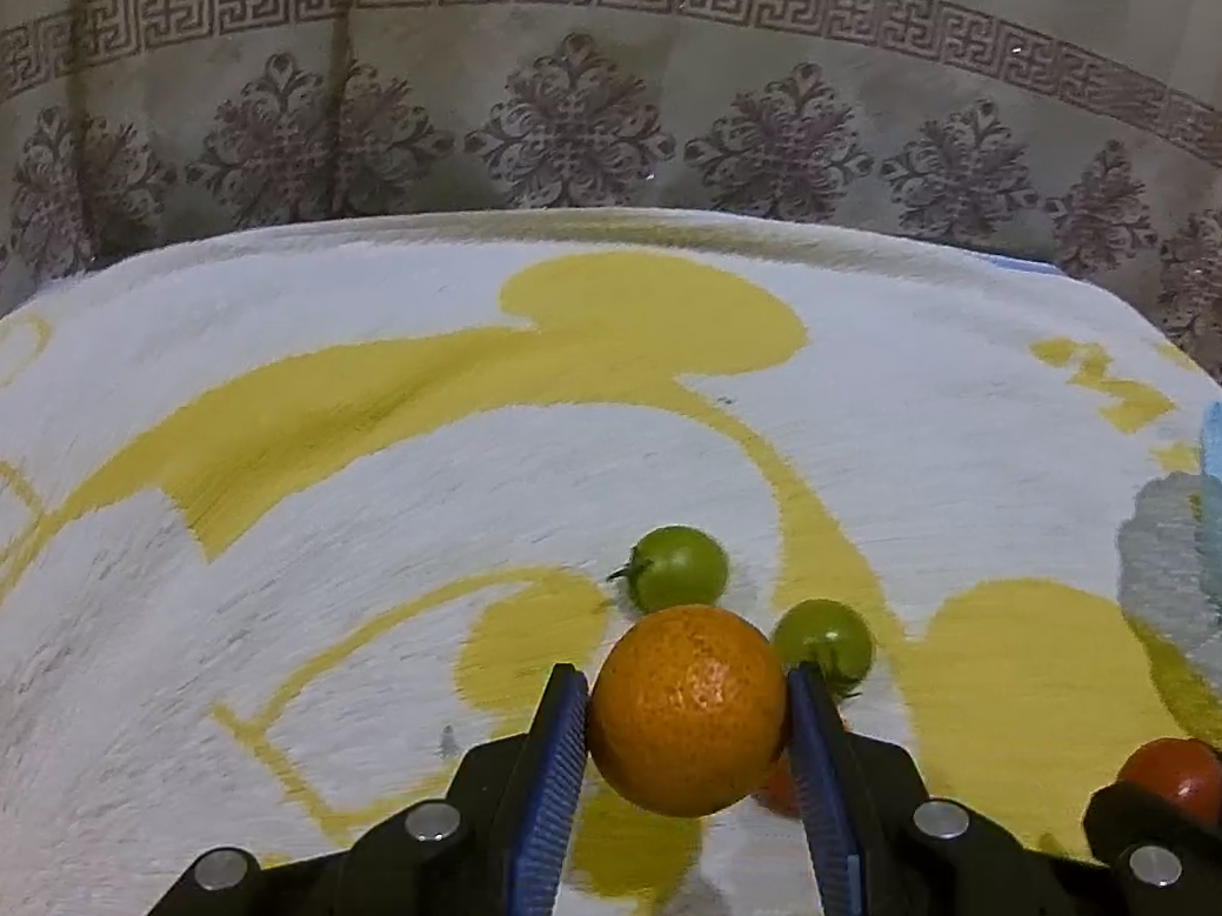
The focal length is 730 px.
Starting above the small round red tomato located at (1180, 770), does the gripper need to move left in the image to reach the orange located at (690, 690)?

yes

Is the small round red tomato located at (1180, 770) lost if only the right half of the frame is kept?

no

